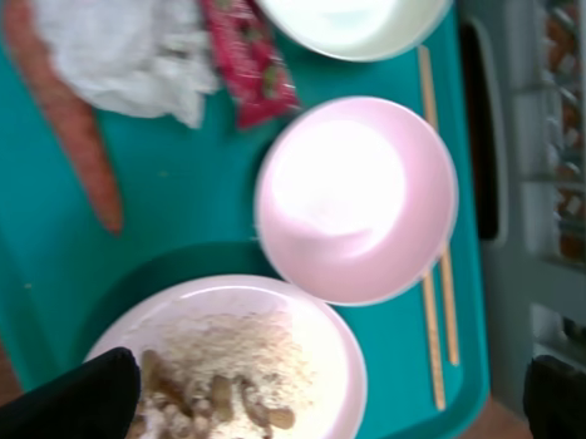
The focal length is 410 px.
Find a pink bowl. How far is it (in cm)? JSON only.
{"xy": [355, 196], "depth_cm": 27.3}
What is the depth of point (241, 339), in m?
0.271
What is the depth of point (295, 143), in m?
0.245
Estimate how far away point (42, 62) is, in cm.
19.4
